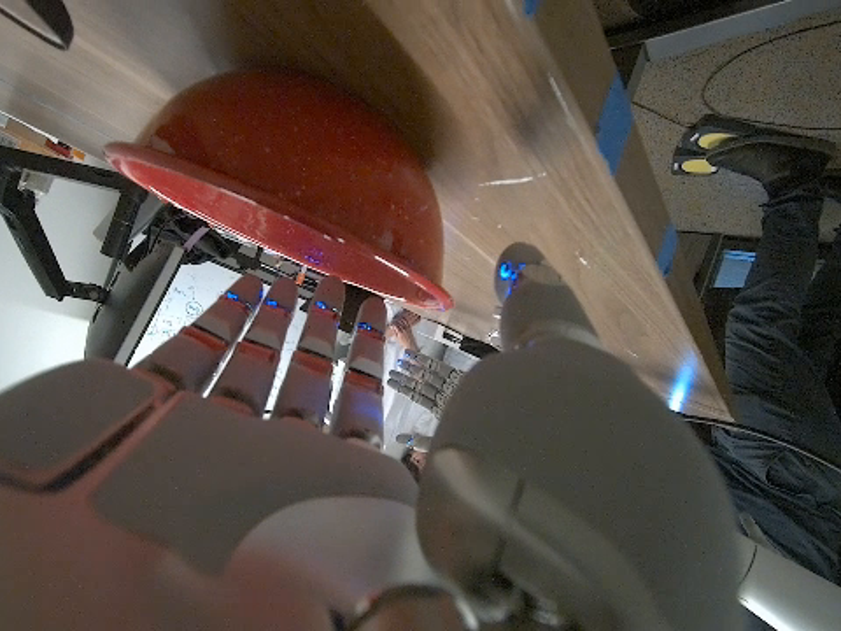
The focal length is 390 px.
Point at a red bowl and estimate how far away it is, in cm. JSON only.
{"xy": [291, 167], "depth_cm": 12.1}
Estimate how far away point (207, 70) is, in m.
0.18
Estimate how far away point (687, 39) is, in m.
0.97
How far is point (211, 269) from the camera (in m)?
2.23
